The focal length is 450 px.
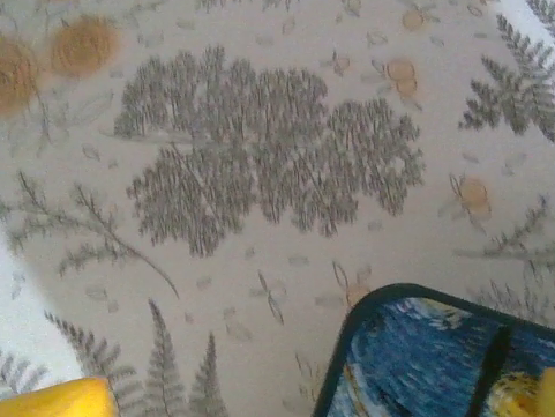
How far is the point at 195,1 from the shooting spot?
0.211 meters

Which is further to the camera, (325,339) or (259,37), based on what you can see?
(259,37)

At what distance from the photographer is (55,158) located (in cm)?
20.2

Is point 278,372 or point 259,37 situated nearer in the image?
point 278,372

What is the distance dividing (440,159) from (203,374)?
126 millimetres

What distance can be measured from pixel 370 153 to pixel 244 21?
0.083 meters

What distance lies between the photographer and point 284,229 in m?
0.181

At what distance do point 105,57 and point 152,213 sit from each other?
7.7 cm

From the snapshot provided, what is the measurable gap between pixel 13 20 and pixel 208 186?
0.412ft

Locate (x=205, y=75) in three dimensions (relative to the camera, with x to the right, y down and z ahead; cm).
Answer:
(-3.1, -5.7, 20.2)

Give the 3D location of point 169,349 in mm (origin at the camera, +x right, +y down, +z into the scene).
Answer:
(-42, 55, 176)

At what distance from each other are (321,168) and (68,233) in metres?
0.108

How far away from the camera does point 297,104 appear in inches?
7.58

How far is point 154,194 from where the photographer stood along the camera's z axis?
192mm

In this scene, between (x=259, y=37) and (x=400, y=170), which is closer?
(x=400, y=170)

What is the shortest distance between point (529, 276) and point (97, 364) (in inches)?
6.74

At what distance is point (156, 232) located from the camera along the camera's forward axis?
188 millimetres

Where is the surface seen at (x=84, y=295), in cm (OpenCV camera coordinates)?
(-7.8, 3.5, 18.6)

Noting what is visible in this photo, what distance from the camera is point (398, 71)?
0.190 m

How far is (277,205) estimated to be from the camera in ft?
0.602

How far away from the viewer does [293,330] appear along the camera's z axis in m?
0.171
